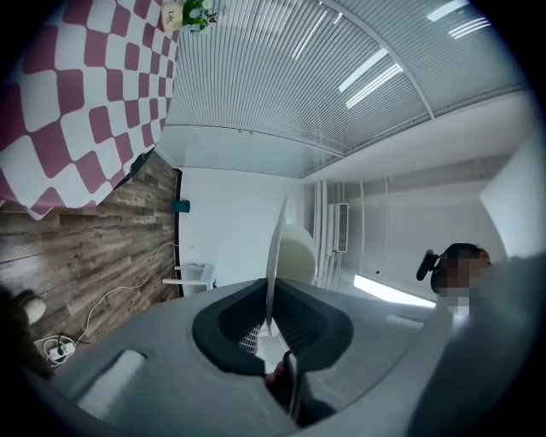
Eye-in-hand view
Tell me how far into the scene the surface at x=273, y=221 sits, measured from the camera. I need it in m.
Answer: About 2.431 metres
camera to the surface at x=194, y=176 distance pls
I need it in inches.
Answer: About 80.9 inches
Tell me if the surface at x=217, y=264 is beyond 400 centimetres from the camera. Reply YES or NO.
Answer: NO
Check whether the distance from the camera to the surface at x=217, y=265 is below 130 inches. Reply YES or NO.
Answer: YES
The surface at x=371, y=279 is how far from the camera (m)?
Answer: About 1.365 metres
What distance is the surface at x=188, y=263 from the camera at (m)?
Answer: About 2.030 metres
